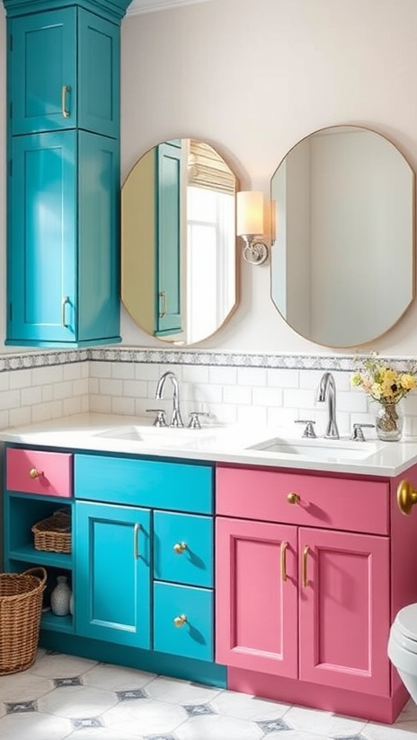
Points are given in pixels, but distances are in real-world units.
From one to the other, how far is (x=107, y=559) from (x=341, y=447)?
99 centimetres

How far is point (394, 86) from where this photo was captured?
3.45 m

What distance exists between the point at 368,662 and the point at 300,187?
180cm

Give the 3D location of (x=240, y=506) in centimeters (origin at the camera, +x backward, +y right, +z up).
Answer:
(-324, 11, -48)

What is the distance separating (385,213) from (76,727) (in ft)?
7.05

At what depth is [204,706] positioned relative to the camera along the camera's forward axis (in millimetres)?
3222

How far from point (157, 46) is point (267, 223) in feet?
3.18

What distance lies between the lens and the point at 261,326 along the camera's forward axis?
3795 millimetres

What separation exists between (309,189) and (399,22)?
0.71 m

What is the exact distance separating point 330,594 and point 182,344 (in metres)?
1.32

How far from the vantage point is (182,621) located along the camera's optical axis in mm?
3343

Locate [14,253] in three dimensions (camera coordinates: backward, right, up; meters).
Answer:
(-3.84, -0.82, 0.50)

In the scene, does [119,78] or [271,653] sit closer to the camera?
[271,653]

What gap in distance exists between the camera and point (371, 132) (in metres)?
3.48

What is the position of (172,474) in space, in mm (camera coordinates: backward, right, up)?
(-3344, -134, -383)

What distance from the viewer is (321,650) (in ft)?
10.3

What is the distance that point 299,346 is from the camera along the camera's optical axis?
371cm

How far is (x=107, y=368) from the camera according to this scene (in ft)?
13.9

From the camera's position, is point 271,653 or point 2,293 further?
point 2,293

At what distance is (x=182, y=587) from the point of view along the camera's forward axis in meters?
3.36

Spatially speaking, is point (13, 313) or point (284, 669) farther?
point (13, 313)
